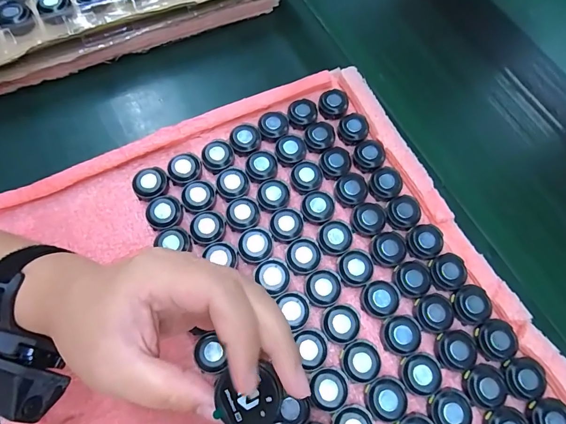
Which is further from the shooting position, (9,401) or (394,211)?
(394,211)

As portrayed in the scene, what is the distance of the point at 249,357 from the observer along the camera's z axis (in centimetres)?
15.2

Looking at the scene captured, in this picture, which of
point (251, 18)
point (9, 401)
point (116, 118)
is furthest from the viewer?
point (251, 18)

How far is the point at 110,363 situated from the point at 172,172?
195 millimetres

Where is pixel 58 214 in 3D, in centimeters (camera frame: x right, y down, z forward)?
(-19.2, 0.2, 31.8)

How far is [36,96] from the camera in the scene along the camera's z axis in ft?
1.253

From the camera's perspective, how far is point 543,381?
0.276m

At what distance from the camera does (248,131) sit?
1.133ft

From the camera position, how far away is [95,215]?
32.1cm

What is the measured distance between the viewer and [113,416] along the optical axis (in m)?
0.265

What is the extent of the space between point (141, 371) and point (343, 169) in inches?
9.34

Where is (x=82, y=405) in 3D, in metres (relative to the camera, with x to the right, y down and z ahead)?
(-0.144, 0.140, 0.267)

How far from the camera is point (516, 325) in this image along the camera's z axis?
29.4cm

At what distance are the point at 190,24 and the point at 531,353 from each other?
1.453 ft

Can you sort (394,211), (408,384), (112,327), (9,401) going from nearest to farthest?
(112,327)
(9,401)
(408,384)
(394,211)

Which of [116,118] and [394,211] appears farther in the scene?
[116,118]

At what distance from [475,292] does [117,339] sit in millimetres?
263

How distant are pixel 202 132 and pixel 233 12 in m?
0.162

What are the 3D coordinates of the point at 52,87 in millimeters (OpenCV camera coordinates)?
(-241, -130, 388)

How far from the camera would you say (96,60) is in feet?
1.275

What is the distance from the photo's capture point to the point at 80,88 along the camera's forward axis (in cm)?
39.1

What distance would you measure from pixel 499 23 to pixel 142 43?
0.551 meters

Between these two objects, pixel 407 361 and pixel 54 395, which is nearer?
pixel 54 395
